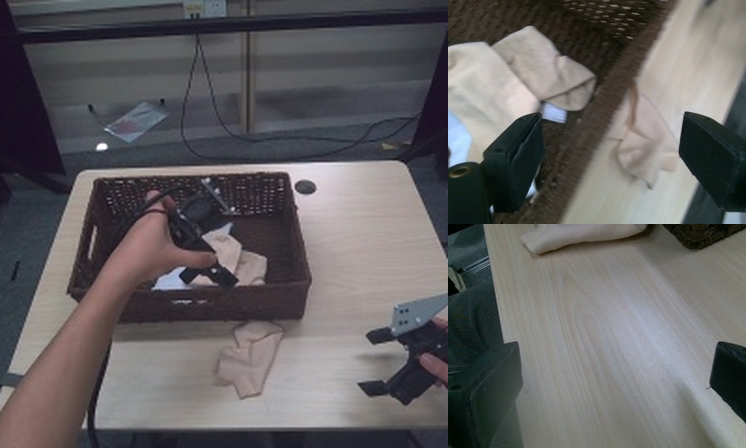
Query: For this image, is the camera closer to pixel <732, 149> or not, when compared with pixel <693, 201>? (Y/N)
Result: Y
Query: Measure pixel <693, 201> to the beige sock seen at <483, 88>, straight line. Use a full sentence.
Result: The real-world distance between pixel <693, 201> and the beige sock seen at <483, 88> is approximately 362 mm.
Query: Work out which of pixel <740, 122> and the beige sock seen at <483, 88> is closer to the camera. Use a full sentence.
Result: From the camera's viewpoint, the closer of pixel <740, 122> and the beige sock seen at <483, 88> is the beige sock seen at <483, 88>.
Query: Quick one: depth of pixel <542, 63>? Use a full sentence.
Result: From the lens, pixel <542, 63> is about 224 mm away.
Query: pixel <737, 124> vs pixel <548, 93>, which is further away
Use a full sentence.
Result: Comparing pixel <737, 124> with pixel <548, 93>, the object at greater depth is pixel <737, 124>.
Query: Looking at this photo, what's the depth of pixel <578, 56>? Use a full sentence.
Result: The range from the camera to pixel <578, 56> is 260 mm.
